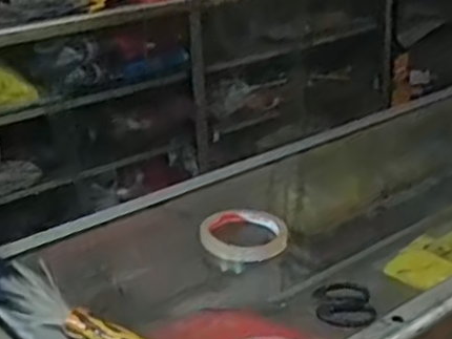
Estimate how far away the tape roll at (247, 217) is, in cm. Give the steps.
Opposite edges: (199, 236), (288, 236)
Real size ≈ 9.9 cm
Apparent size = 288 − 199 = 89 px
Focal length ≈ 720 px
Distance from the camera = focal length × real size ÷ apparent size = 720 × 9.9 ÷ 89 = 80.1 cm
